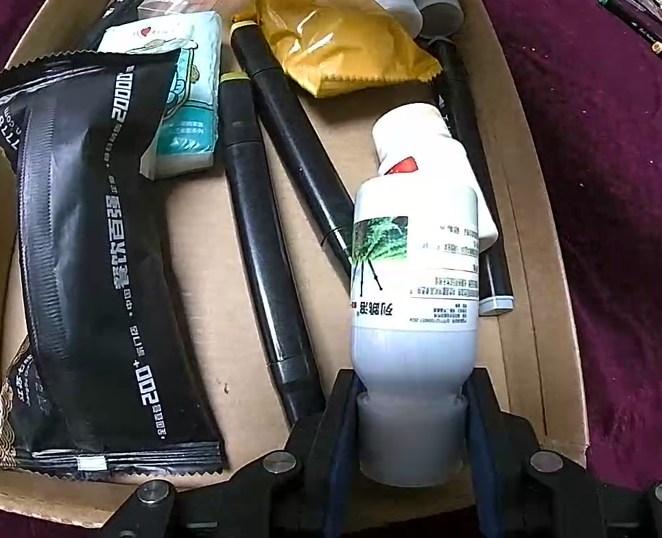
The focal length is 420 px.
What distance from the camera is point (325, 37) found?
157 mm

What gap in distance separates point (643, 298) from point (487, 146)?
0.417ft

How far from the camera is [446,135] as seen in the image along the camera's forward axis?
138 mm

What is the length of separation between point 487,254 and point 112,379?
5.26 inches

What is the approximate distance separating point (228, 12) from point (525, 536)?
0.237 m

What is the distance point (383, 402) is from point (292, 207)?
0.082 m

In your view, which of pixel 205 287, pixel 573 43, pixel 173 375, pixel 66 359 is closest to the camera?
pixel 66 359

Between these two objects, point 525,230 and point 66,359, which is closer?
point 66,359

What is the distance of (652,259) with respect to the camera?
0.198m

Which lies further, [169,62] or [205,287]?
[205,287]

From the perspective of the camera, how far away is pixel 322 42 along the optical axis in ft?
0.515

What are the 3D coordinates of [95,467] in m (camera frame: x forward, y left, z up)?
(0.095, 0.068, -0.053)

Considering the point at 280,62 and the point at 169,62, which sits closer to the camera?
the point at 169,62

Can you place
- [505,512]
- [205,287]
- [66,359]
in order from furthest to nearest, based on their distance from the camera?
[205,287] > [66,359] > [505,512]

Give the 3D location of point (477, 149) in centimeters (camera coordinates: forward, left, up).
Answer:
(17.1, -6.3, 5.3)

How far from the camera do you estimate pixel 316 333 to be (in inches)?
5.47

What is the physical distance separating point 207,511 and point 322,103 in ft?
0.525

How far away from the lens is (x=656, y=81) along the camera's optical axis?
0.286 m

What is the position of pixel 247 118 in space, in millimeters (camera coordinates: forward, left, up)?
(145, 32, 54)

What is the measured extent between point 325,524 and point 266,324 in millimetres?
71

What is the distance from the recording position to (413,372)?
95 millimetres

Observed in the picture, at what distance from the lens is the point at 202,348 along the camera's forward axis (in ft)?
0.426

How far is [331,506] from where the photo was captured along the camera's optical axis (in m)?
0.068
